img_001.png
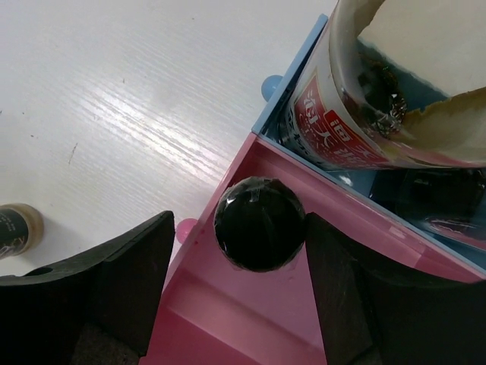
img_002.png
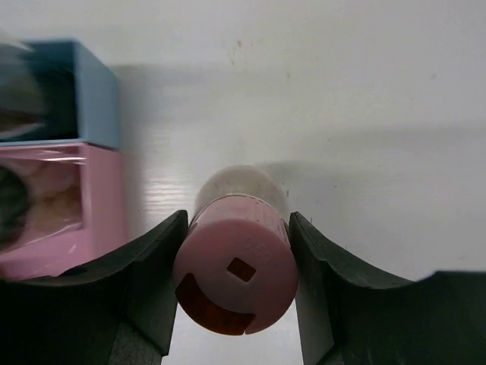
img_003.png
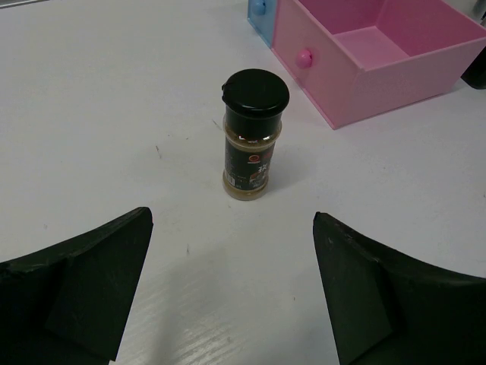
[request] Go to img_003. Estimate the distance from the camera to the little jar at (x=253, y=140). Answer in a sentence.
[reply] The distance from the camera to the little jar at (x=253, y=140) is 19.3cm.
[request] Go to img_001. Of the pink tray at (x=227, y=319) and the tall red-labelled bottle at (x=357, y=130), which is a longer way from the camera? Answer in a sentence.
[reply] Ranking the pink tray at (x=227, y=319) and the tall red-labelled bottle at (x=357, y=130) by depth, the farther comes out as the pink tray.
